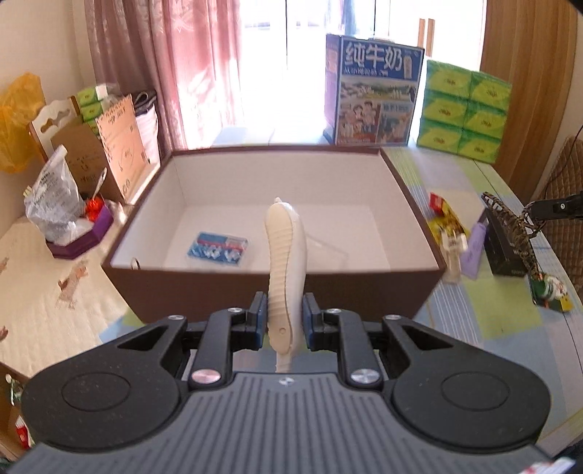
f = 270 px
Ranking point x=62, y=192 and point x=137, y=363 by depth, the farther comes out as point x=62, y=192.
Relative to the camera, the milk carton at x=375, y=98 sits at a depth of 57 cm.
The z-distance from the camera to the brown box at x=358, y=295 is 24 cm.
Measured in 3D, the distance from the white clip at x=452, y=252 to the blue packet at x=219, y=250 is 33 cm.
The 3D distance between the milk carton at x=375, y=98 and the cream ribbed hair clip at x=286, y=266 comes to 58 cm.
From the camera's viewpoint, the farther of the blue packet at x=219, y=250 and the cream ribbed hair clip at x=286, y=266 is the blue packet.
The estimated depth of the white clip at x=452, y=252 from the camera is 34 cm.
